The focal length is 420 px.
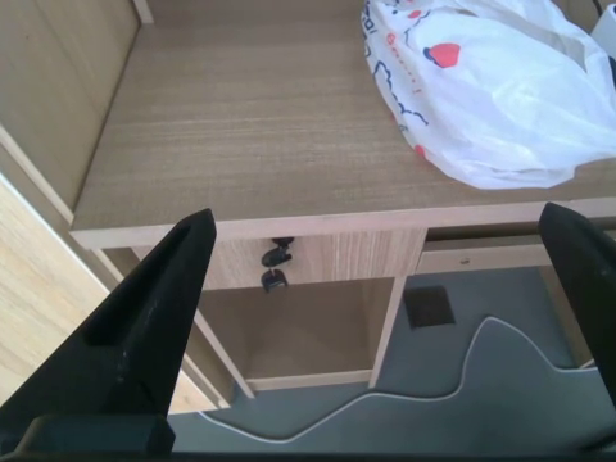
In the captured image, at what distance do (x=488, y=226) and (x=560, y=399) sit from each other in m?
0.744

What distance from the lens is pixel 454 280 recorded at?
1.147 meters

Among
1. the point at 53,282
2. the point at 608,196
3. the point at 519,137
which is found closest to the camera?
the point at 519,137

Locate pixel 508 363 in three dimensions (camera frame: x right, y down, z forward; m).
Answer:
(0.493, 0.326, 1.013)

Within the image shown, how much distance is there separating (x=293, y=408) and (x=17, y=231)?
29.74 inches

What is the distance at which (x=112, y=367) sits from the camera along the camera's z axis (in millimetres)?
78

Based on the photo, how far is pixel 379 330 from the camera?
73.7 cm

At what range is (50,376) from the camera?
7.7 cm

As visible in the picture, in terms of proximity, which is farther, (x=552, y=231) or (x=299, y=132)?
(x=299, y=132)

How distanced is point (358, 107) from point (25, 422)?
0.438m

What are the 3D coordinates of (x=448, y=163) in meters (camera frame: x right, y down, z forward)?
(0.126, -0.060, 0.376)

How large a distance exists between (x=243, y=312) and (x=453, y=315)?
1.791 feet

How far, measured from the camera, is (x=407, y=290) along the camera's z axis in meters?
1.121

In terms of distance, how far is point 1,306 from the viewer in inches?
19.33

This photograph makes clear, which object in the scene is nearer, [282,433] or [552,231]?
[552,231]

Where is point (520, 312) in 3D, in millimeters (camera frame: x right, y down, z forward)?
(557, 214, 1083)

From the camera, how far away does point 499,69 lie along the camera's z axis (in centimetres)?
32.4

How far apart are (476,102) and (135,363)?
0.328 m

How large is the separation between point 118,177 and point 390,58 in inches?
10.95

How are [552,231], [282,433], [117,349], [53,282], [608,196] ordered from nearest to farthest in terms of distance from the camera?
[117,349], [552,231], [608,196], [53,282], [282,433]

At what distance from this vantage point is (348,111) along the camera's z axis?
0.462 m

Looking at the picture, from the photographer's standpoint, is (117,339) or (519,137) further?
(519,137)

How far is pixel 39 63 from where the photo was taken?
1.206 ft
